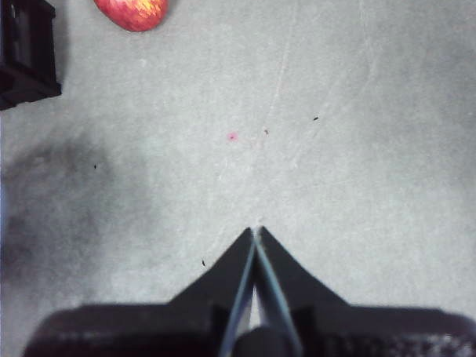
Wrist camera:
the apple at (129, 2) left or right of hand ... Left
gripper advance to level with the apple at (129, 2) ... 27 centimetres
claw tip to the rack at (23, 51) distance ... 38 centimetres
